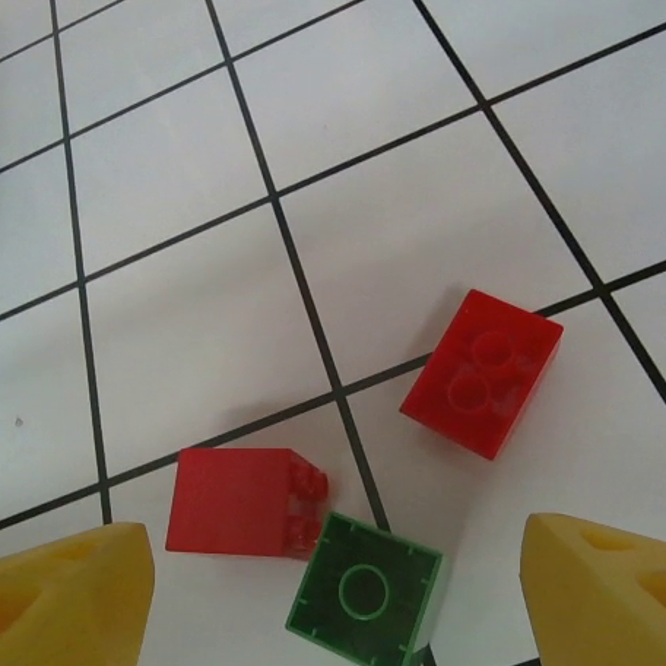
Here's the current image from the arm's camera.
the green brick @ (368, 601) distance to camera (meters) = 0.146
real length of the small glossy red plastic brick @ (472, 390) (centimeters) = 4.7
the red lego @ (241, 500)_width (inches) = 1.2
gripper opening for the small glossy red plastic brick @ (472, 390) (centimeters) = 3.2
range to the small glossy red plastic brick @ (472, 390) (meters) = 0.178
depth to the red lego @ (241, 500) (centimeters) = 17.4
